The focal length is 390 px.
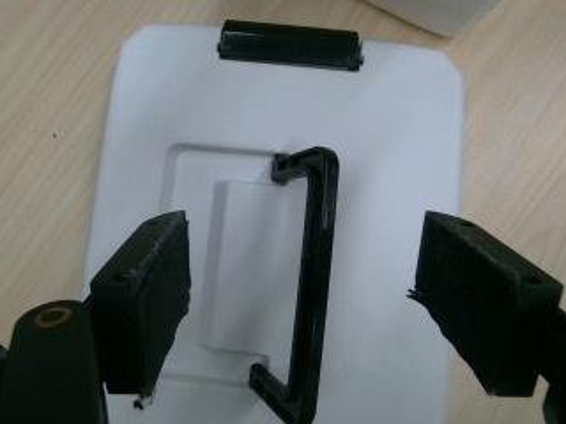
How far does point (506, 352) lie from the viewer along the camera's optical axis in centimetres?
7.2

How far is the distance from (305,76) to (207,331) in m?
0.13

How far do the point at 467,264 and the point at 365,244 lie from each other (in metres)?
0.10

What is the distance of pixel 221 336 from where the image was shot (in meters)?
0.18

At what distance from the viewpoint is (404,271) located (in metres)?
0.18

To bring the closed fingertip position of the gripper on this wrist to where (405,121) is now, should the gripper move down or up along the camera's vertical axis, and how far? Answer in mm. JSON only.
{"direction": "up", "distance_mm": 52}

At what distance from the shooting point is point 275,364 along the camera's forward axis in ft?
0.58

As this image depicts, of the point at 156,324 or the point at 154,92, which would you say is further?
the point at 154,92

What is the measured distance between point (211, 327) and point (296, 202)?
72mm

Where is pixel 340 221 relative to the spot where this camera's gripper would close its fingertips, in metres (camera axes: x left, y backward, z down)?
(-0.021, -0.070, -0.003)

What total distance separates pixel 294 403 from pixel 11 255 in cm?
17.6

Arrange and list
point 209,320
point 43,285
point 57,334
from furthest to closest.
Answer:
point 43,285
point 209,320
point 57,334

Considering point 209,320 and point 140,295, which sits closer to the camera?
point 140,295

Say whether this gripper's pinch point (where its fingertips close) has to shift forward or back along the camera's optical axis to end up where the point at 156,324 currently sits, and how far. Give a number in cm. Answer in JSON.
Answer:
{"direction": "back", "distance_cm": 3.7}

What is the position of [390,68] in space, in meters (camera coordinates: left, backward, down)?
(-0.052, -0.190, -0.071)

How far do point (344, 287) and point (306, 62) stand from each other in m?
0.11

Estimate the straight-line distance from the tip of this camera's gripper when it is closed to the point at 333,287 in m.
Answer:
0.08

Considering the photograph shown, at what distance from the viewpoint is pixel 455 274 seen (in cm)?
8.7

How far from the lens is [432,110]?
7.43 inches

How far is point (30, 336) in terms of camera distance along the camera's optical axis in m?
0.06

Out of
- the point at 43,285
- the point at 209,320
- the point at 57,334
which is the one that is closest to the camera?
the point at 57,334

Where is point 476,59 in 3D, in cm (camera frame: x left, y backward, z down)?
(-10.8, -21.7, -8.5)

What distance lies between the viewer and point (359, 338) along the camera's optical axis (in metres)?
0.18

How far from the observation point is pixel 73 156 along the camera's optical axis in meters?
0.21

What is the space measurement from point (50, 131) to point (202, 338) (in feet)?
0.47

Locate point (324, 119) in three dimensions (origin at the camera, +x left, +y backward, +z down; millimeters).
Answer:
(-20, -187, -45)

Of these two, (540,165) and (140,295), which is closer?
(140,295)
